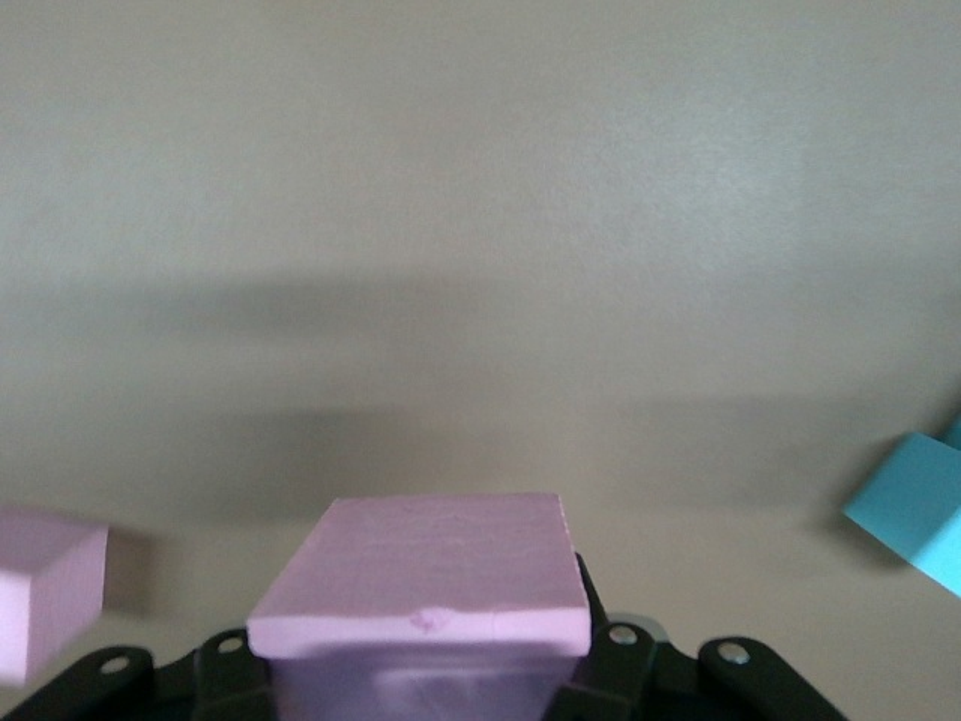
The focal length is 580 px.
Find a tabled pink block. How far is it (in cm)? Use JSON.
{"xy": [51, 555], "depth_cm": 31.8}
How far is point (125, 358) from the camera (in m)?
0.330
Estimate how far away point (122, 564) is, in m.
0.356
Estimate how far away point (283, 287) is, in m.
0.320
